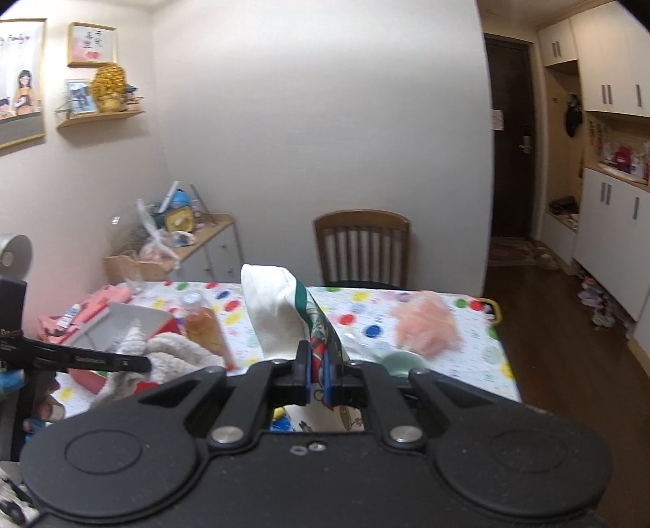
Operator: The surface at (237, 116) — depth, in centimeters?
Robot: The surface at (237, 116) sits 123.8 centimeters from the camera.
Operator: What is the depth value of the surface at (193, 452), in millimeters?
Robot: The surface at (193, 452) is at a depth of 51 millimeters.
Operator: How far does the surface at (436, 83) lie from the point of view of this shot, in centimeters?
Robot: The estimated depth of the surface at (436, 83) from the camera is 101.3 centimeters.
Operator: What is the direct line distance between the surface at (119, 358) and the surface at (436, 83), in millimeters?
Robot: Straight-line distance, the surface at (119, 358) to the surface at (436, 83): 1362 millimeters.
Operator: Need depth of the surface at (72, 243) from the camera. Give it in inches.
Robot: From where the picture was taken, the surface at (72, 243) is about 33.6 inches away.
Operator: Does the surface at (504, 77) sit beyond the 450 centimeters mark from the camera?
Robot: No
